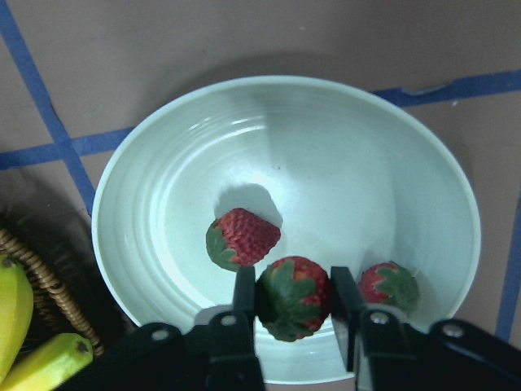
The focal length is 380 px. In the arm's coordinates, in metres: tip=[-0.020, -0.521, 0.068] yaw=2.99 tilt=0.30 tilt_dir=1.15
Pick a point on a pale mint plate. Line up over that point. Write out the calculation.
Pale mint plate: pixel (326, 163)
Spot straight below the gripper: (294, 286)
Offset right in the picture ≈ 0.013 m
Offset up in the picture ≈ 0.033 m
Picture right, in the arm's axes = (cos(yaw), sin(yaw)) = (cos(2.99), sin(2.99)) = (-0.989, 0.151)
Picture up, in the arm's axes = (-sin(yaw), cos(yaw)) = (-0.151, -0.989)
Move = offset right * picture right + offset up * picture up = 0.013 * (-0.989, 0.151) + 0.033 * (-0.151, -0.989) = (-0.018, -0.031) m
Goal = tip + move = (-0.020, -0.521) + (-0.018, -0.031) = (-0.038, -0.552) m
Distance to move = sqrt((-0.018)^2 + (-0.031)^2) = 0.036 m
Lined up before the move (within 0.02 m)? 0.036 >= 0.02, so no
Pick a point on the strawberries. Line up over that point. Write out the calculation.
Strawberries: pixel (292, 296)
Spot straight below the gripper: (294, 286)
Offset right in the picture ≈ 0.000 m
Offset up in the picture ≈ 0.012 m (measured parallel to the ground, though from here the point appears below the landing spot)
Picture right, in the arm's axes = (cos(yaw), sin(yaw)) = (cos(2.99), sin(2.99)) = (-0.989, 0.151)
Picture up, in the arm's axes = (-sin(yaw), cos(yaw)) = (-0.151, -0.989)
Move = offset right * picture right + offset up * picture up = 0.000 * (-0.989, 0.151) + 0.012 * (-0.151, -0.989) = (-0.002, -0.012) m
Goal = tip + move = (-0.020, -0.521) + (-0.002, -0.012) = (-0.022, -0.533) m
Distance to move = sqrt((-0.002)^2 + (-0.012)^2) = 0.012 m
Lined up before the move (within 0.02 m)? 0.012 < 0.02, so yes
